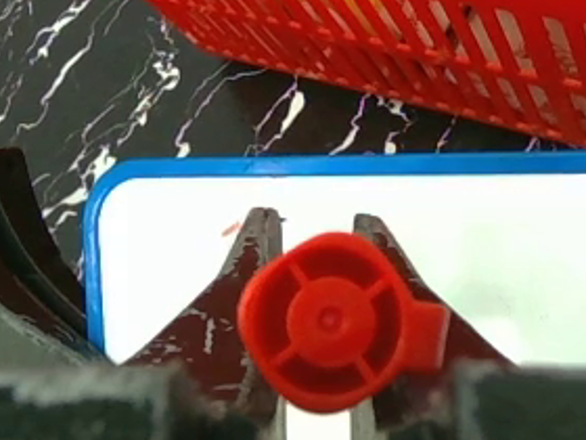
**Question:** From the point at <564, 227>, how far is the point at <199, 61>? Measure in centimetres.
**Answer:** It's about 35.0 cm.

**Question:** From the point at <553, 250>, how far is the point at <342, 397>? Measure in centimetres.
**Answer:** It's about 13.1 cm.

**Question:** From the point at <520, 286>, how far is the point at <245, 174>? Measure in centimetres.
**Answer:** It's about 8.0 cm.

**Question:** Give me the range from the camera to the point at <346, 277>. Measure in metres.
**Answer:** Depth: 0.078 m.

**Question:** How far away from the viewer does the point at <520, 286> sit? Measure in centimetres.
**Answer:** Maybe 20.0 cm.

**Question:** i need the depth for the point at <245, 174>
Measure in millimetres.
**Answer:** I'd estimate 230 mm.

